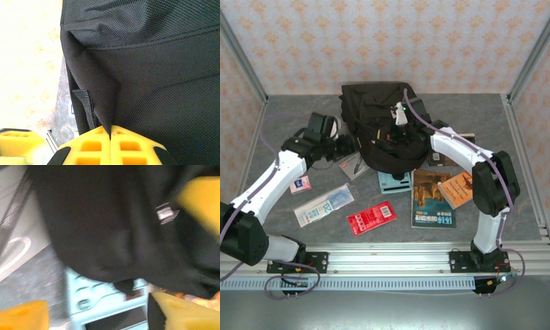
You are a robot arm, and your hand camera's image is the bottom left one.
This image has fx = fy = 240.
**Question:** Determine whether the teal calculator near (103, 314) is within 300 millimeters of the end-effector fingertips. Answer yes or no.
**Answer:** Yes.

